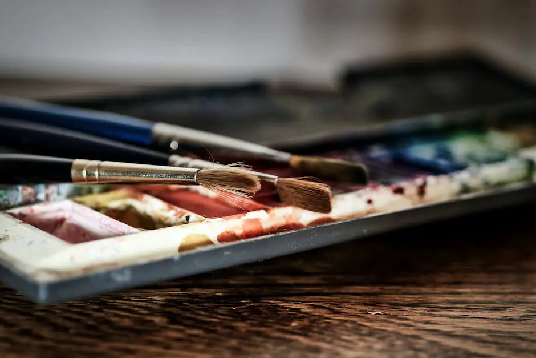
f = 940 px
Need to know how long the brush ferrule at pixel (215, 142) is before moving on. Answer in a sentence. The estimated length of the brush ferrule at pixel (215, 142) is 3.5 centimetres.
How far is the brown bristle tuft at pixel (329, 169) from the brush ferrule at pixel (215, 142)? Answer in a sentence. Going straight from the brown bristle tuft at pixel (329, 169) to the brush ferrule at pixel (215, 142) covers 3.3 centimetres.
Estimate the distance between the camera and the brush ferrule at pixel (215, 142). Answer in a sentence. The distance between the lens and the brush ferrule at pixel (215, 142) is 23.9 centimetres.
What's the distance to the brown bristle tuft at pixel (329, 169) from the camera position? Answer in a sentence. The range from the camera to the brown bristle tuft at pixel (329, 169) is 22.2 centimetres.
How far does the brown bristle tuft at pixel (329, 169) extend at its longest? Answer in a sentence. The true length of the brown bristle tuft at pixel (329, 169), not its pixel size, is 1.9 centimetres.
